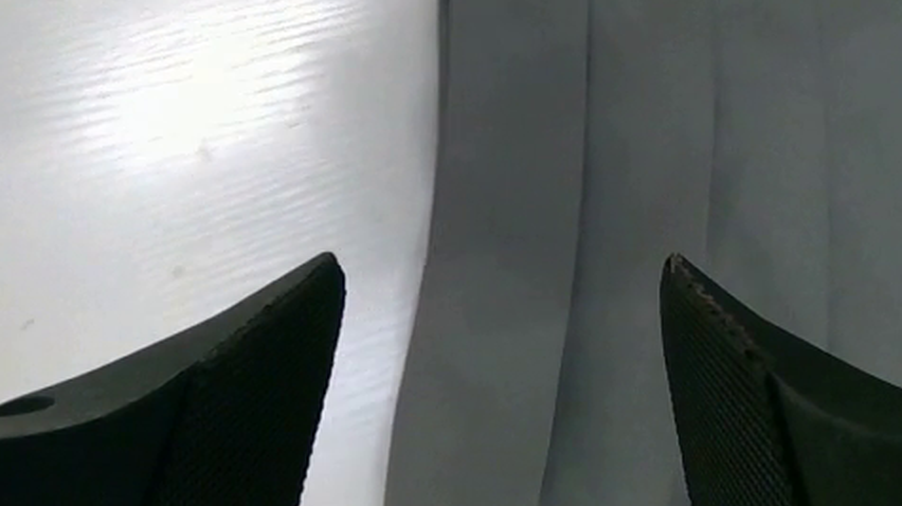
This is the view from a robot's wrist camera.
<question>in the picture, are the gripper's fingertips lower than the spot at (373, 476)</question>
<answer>no</answer>
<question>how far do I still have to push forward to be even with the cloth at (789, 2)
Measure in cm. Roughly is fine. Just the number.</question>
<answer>15</answer>
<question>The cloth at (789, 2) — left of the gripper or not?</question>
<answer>no</answer>
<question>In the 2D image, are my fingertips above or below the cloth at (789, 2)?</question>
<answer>below</answer>
